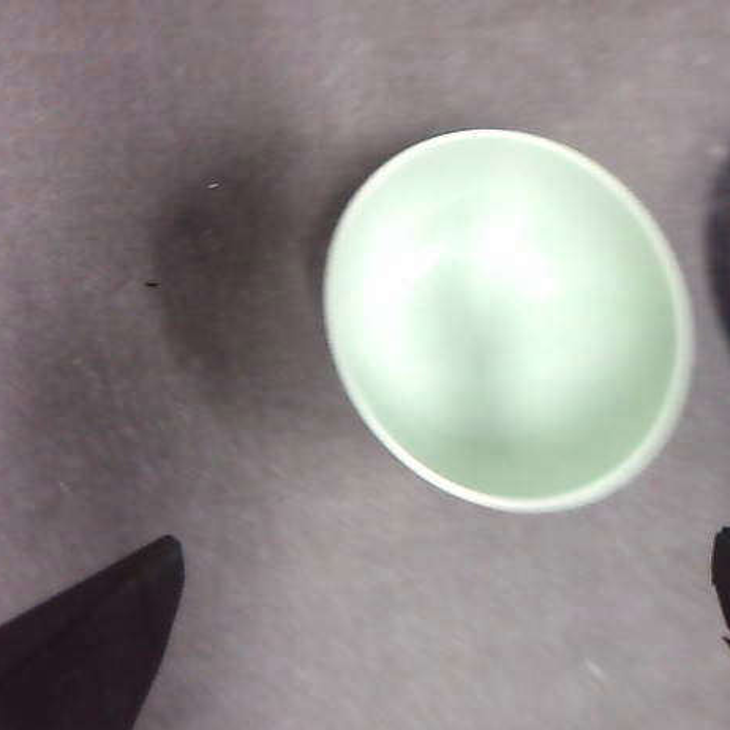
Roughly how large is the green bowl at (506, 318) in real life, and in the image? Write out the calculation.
Actual size ≈ 13.8 cm
Edges: (507, 131), (507, 511)
Apparent size = 511 - 131 = 380 px
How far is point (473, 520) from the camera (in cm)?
29.1
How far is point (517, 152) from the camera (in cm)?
27.0
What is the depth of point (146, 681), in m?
0.111
